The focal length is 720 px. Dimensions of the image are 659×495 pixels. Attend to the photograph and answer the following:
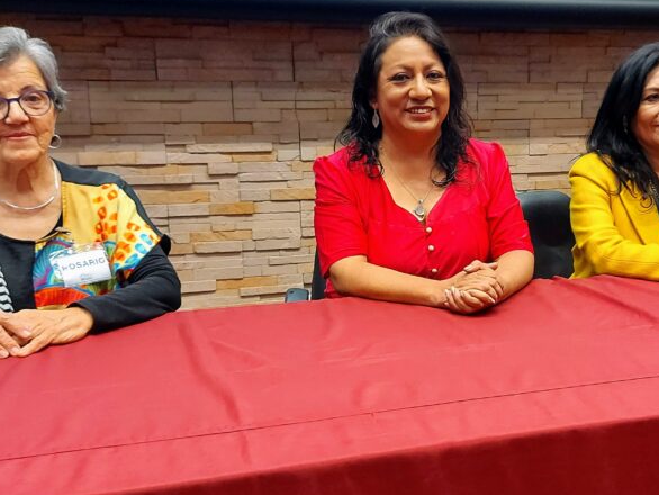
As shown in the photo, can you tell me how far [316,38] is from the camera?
2250mm

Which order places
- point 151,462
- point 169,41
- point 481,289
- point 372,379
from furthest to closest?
point 169,41 → point 481,289 → point 372,379 → point 151,462

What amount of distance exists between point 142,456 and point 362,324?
1.70ft

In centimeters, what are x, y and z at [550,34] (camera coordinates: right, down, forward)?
(73, -71, 235)

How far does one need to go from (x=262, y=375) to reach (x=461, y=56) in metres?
1.65

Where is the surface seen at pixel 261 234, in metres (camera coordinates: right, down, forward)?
(-0.21, -0.04, 2.34)

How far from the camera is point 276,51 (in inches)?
88.2

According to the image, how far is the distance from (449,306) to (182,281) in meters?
1.27

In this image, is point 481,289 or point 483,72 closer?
point 481,289

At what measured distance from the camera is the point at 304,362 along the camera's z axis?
1001 mm

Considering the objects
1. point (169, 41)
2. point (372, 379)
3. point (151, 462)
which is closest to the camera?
point (151, 462)

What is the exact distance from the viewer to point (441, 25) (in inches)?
87.4

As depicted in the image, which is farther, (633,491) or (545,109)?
(545,109)

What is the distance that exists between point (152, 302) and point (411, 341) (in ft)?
1.59

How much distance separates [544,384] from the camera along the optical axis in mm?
862

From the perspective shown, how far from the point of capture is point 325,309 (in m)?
1.30

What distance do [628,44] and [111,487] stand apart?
229 cm

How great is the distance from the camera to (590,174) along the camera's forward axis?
5.51ft

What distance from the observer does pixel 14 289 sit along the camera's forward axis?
138 cm

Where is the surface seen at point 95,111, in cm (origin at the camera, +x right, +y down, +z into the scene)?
(-65, -38, 218)

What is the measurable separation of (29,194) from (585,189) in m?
1.18

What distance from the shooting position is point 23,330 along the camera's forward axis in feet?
3.73
